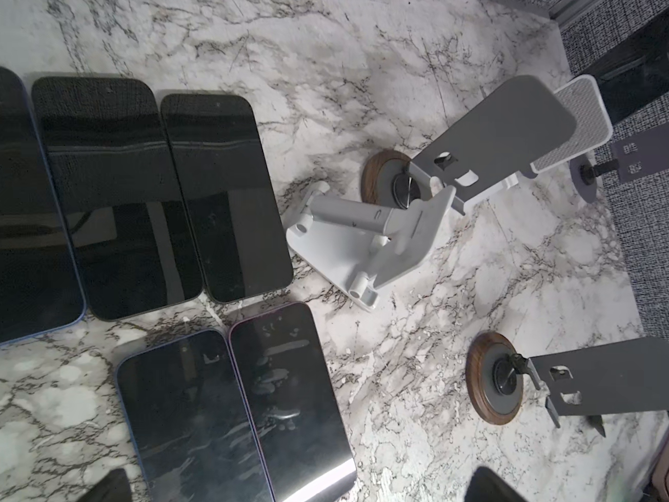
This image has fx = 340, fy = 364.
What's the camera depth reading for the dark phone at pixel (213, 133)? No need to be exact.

0.26 m

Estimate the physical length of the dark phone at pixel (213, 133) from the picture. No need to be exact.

0.15 m

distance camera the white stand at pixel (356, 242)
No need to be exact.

0.31 m

